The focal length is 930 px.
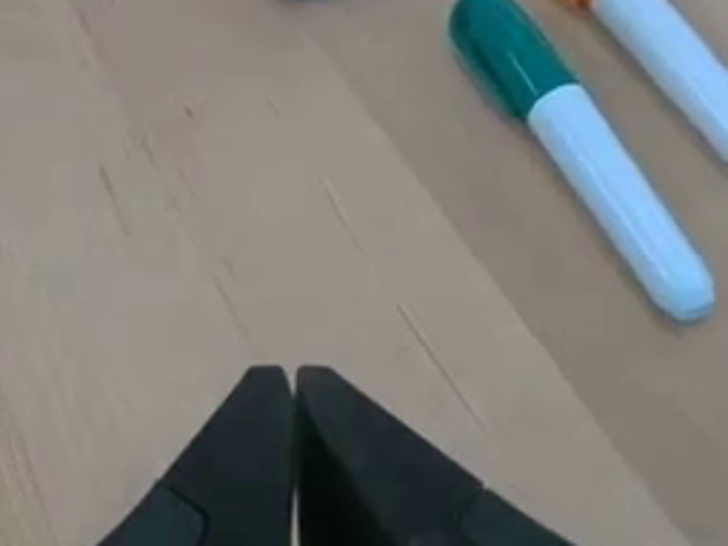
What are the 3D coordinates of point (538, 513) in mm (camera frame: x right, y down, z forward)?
(28, 40, 161)

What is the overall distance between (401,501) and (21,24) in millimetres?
201

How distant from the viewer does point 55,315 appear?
0.610ft

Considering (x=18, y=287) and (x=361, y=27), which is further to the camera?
(x=361, y=27)

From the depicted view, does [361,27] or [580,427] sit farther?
[361,27]

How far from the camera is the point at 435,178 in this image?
197 millimetres

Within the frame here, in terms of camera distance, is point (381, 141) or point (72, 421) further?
point (381, 141)

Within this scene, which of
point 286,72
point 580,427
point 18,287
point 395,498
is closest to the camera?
point 395,498

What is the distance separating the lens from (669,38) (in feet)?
0.654

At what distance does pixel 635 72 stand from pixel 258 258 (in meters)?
0.090

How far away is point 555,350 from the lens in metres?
0.176

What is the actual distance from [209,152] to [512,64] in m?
0.067

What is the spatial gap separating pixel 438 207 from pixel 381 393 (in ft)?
0.139

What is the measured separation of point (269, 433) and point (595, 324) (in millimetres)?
106

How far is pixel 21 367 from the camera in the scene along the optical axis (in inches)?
7.09

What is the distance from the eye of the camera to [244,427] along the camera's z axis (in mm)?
86

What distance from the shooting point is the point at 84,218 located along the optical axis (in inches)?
7.80

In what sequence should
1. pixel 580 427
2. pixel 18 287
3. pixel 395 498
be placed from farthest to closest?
pixel 18 287 → pixel 580 427 → pixel 395 498

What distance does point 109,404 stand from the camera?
17.5 centimetres

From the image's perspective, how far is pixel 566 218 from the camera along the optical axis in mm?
190

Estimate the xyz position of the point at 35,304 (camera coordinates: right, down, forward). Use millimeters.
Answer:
(-69, 7, 188)

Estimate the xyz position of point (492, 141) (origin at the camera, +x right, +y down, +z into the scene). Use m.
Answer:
(0.026, -0.028, 0.202)

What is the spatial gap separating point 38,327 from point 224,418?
4.34 inches
